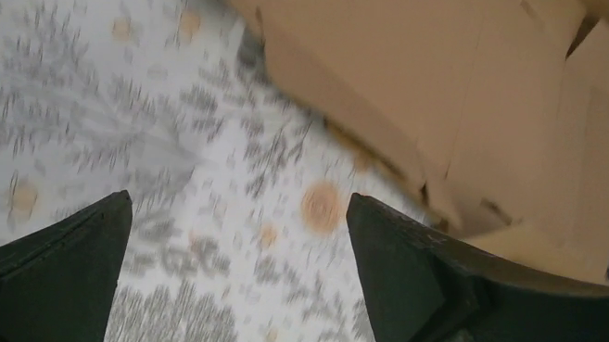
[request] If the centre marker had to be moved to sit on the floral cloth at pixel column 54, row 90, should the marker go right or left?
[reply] left
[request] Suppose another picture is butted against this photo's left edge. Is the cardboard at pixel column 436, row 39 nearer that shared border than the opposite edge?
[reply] no
